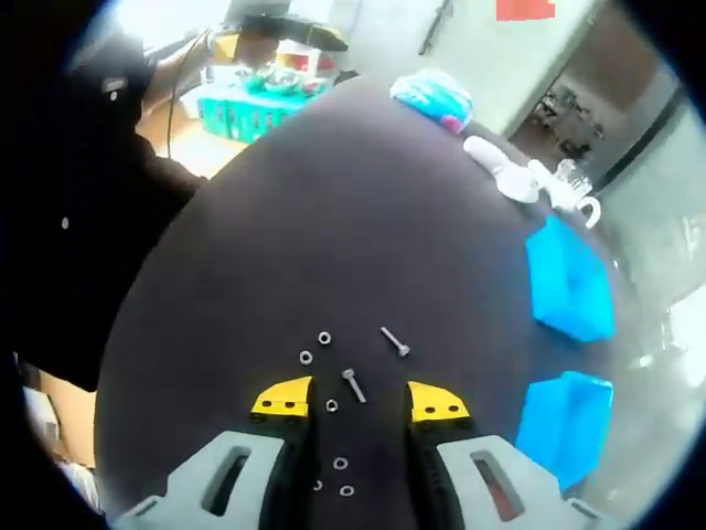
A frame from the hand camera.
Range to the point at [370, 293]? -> 17.1 centimetres.
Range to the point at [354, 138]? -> 24.6 centimetres.
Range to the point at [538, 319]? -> 20.1 centimetres.
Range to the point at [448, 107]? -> 28.9 centimetres.
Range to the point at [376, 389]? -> 14.4 centimetres.
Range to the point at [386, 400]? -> 14.2 centimetres.
